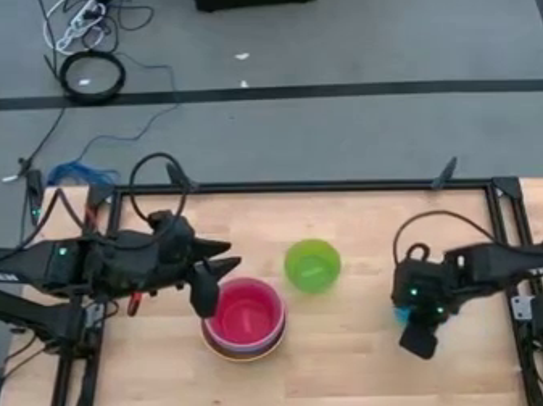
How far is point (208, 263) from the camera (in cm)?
73.9
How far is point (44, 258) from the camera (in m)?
0.672
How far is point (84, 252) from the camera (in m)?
0.691
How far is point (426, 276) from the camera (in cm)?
80.1
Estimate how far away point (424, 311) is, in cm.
90.5
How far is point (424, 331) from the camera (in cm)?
88.9
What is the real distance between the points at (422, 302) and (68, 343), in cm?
62.8
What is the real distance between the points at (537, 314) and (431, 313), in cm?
20.2
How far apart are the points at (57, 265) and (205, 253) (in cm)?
22.1
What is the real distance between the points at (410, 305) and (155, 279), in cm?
42.7
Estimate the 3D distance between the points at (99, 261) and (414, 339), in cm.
52.1
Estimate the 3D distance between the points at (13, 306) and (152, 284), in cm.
29.3
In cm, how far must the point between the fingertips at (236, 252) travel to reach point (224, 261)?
4.3
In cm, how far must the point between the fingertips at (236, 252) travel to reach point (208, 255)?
4.4
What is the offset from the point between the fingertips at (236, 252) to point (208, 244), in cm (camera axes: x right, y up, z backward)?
-4.1, 1.2, 1.4
